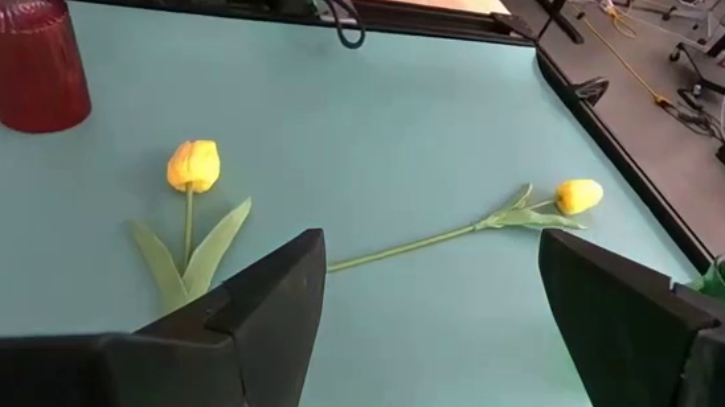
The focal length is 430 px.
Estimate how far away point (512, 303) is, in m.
0.36
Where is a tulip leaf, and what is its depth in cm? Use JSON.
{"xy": [207, 257], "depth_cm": 27.3}
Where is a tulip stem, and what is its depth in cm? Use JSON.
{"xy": [189, 188], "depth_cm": 30.1}
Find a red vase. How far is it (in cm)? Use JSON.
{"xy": [25, 53], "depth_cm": 26.9}
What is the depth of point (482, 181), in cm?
44.1
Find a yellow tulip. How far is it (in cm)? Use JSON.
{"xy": [577, 192], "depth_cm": 43.6}
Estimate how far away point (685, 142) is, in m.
2.66
